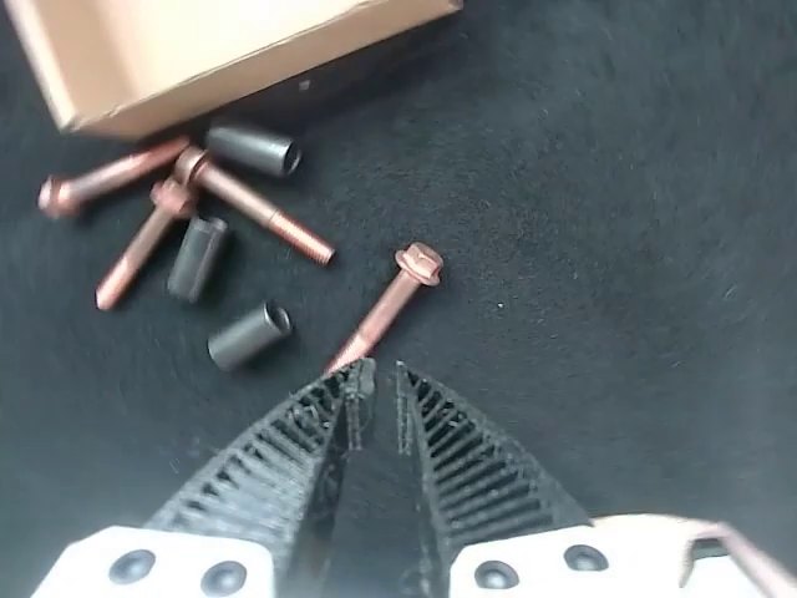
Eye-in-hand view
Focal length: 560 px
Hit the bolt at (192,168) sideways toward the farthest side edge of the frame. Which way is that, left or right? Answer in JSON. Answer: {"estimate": "right"}
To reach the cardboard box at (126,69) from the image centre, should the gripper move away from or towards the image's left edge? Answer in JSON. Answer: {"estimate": "towards"}
